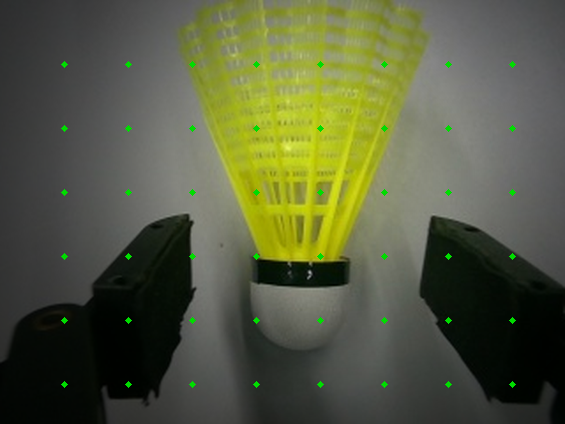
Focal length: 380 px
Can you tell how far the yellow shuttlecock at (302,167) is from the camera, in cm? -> 8.7
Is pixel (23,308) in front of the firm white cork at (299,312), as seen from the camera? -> no
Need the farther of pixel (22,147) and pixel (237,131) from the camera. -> pixel (22,147)
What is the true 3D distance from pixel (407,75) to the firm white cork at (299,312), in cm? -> 6.2
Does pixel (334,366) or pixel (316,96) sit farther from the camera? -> pixel (334,366)
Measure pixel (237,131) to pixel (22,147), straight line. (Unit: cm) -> 10.3
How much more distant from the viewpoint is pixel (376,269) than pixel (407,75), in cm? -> 2.4
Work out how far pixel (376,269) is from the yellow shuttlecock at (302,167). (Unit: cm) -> 4.6
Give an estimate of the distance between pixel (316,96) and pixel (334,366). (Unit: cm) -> 7.4
